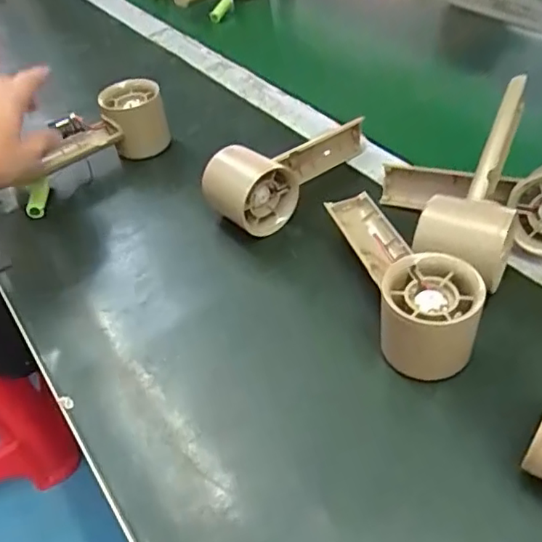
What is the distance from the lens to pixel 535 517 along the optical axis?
11.18 inches

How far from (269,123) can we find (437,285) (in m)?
0.31

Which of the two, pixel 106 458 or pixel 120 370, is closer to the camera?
pixel 106 458

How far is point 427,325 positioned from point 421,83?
1.10 m

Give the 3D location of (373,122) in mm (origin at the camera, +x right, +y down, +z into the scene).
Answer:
(239, -347, 1352)

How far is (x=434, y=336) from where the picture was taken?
1.040 ft

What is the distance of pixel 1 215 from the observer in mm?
534

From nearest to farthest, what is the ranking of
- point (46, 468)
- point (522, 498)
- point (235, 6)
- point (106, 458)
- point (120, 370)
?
point (522, 498) < point (106, 458) < point (120, 370) < point (235, 6) < point (46, 468)

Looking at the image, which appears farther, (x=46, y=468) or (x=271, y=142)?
(x=46, y=468)

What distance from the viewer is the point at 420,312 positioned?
32.6 cm

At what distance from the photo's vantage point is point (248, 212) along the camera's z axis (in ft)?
1.45

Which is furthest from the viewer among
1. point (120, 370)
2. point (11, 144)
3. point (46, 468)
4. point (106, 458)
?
point (46, 468)

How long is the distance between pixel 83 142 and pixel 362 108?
92.9 centimetres

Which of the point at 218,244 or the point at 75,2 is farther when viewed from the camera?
the point at 75,2

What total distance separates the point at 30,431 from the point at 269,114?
0.79 m

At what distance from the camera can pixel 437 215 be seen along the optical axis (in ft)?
1.24

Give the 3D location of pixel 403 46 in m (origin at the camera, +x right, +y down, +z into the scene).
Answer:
(0.281, -0.475, 1.230)

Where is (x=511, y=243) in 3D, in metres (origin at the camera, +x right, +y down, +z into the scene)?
(0.167, -0.019, 0.399)

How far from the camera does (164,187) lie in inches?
20.65

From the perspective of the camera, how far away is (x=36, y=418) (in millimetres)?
1058

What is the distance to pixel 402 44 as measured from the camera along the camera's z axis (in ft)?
4.02

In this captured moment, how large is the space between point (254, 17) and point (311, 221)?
583 millimetres

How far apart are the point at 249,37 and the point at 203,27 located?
0.330 ft
